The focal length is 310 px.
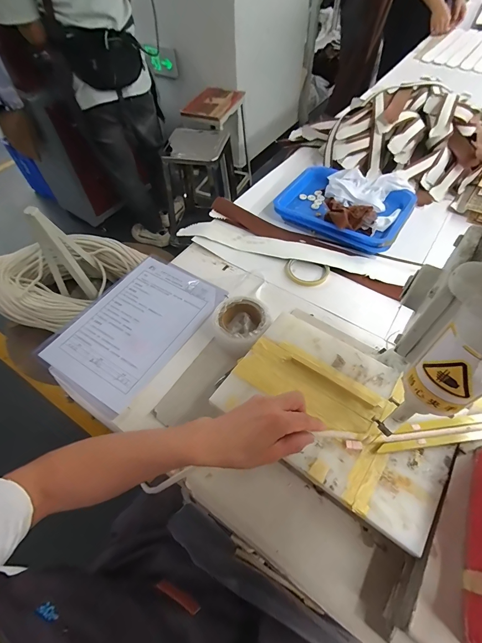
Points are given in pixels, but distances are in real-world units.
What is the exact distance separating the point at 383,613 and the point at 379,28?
8.643 ft

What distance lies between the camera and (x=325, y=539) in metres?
0.394

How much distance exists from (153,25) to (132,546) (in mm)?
1620

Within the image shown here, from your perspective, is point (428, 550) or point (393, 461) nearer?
point (428, 550)

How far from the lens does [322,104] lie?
2.224 meters

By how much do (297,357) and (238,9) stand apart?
174.5 centimetres

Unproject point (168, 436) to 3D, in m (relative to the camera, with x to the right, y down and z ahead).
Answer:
(-0.087, 0.137, 0.369)

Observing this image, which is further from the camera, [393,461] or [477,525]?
[393,461]

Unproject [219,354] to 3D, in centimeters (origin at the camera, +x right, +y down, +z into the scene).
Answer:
(-3.8, 5.8, 54.3)

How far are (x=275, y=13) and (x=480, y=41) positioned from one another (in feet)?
3.161

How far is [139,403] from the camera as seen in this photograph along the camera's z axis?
49.7cm

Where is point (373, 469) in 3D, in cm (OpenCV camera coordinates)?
(16.3, 18.2, 38.1)

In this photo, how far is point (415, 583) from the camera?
32.7 cm

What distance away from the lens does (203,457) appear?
1.138ft

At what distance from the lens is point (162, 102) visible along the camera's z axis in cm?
173.2

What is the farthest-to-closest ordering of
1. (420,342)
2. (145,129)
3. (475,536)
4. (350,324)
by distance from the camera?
(145,129) → (350,324) → (475,536) → (420,342)

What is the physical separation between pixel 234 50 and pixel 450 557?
1982 millimetres

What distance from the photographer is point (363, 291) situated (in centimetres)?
62.5

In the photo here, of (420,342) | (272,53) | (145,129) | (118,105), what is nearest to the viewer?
(420,342)

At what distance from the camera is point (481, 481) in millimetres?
347

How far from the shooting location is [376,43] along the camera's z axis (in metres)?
1.918

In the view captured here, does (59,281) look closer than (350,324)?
No

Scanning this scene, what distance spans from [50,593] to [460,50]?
6.876 ft
